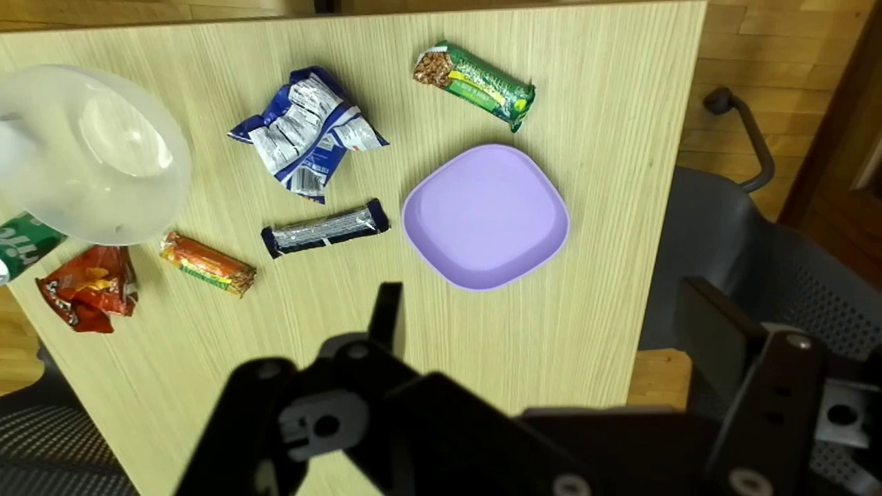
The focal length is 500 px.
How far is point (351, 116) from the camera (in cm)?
51.9
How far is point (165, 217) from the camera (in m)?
0.572
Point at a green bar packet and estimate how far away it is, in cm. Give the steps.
Location: (448, 69)
Opposite edges: (422, 54), (527, 111)
Size in pixels = √((527 - 422)² + (111 - 54)²) = 119 px
Real size ≈ 12.7 cm
Distance = focal length × real size / size in pixels = 500 × 12.7 / 119 = 53.4 cm
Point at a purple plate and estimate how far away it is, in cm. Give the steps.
Location: (485, 218)
Opposite edges: (428, 262), (544, 176)
Size in pixels = √((544 - 428)² + (262 - 176)²) = 144 px
Real size ≈ 18.4 cm
Distance = focal length × real size / size in pixels = 500 × 18.4 / 144 = 63.9 cm
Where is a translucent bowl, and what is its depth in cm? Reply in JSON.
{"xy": [96, 166], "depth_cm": 61.2}
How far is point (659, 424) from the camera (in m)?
0.090
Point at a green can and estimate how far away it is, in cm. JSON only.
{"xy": [29, 238], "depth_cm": 60.5}
